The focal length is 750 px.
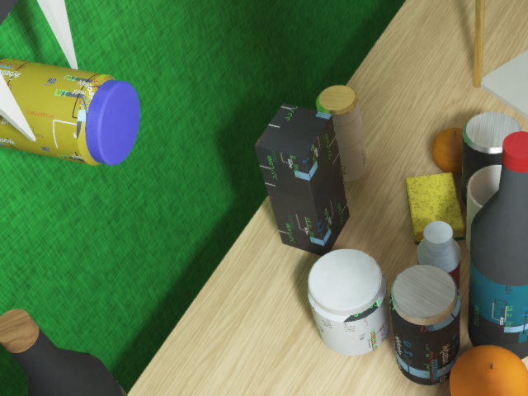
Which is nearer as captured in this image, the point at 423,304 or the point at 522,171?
the point at 522,171

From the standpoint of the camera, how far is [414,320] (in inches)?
27.82

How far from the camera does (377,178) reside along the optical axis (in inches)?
39.54

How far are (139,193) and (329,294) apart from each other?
474mm

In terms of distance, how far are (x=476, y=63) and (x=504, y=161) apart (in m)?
0.471

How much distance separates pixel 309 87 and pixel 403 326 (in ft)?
2.961

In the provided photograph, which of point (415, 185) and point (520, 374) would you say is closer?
point (520, 374)

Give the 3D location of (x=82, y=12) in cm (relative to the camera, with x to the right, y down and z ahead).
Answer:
(-23.1, -23.6, 95.1)

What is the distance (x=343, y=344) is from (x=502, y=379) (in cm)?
17.5

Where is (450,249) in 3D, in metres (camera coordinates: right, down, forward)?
(0.199, 0.055, 0.798)

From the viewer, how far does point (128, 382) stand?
1294 mm

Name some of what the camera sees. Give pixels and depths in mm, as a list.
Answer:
- jar (349,301): 775 mm
- sponge (434,204): 927 mm

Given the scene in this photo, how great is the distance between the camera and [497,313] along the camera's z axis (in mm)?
735

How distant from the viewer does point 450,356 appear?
30.04 inches

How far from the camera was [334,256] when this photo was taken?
81.4cm

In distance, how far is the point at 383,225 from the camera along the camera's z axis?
952 mm

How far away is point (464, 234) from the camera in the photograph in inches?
36.21

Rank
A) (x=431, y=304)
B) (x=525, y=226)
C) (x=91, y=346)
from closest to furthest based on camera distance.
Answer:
1. (x=525, y=226)
2. (x=431, y=304)
3. (x=91, y=346)
